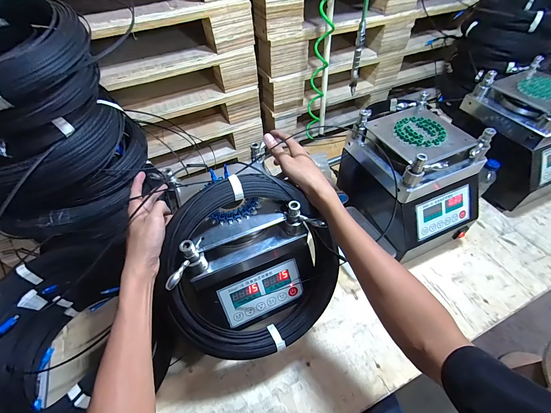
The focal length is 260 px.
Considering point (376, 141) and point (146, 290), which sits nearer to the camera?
point (146, 290)

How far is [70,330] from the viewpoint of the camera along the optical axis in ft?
1.935

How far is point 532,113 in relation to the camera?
2.033ft

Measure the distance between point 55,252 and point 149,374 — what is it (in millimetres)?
426

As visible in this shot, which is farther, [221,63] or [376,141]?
[221,63]

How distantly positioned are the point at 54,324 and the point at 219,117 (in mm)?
771

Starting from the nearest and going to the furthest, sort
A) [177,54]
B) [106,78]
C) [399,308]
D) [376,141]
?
1. [399,308]
2. [376,141]
3. [106,78]
4. [177,54]

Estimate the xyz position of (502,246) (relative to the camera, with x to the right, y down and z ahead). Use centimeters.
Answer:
(60.5, 10.8, 68.7)

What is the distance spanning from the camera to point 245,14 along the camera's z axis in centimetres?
71.4

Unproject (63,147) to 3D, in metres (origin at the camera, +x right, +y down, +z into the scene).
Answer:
(-0.389, -0.109, 0.472)

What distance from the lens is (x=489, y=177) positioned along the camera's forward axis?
26.71 inches

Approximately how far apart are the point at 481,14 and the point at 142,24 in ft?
3.252

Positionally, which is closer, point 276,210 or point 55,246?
point 276,210

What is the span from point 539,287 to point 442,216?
11.93 inches

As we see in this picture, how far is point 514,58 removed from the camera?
831 millimetres

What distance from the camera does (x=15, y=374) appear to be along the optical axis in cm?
47.2

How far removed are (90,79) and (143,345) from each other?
48.7 centimetres

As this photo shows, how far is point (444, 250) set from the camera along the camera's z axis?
2.236 ft

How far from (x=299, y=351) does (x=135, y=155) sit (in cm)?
57.0

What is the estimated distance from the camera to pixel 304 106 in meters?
0.975

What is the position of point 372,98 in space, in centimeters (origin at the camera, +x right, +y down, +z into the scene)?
(42.1, -46.9, 111.7)

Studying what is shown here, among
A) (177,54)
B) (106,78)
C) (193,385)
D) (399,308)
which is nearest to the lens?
(399,308)

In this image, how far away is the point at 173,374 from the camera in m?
0.523
